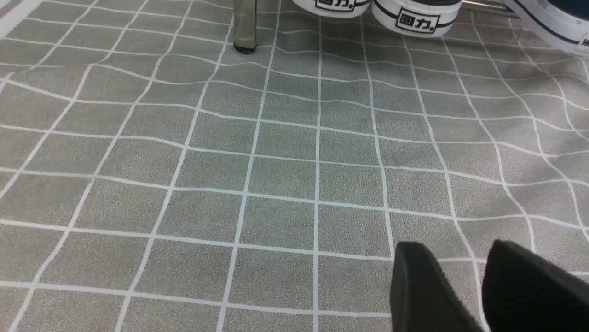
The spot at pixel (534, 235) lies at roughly 28 centimeters from the camera.
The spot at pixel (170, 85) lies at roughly 35 centimeters from the camera.
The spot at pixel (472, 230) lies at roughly 28 centimeters from the camera.
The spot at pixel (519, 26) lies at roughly 53 centimeters from the camera.
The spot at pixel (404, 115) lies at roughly 36 centimeters from the camera.
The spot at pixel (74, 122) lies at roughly 30 centimeters from the camera.
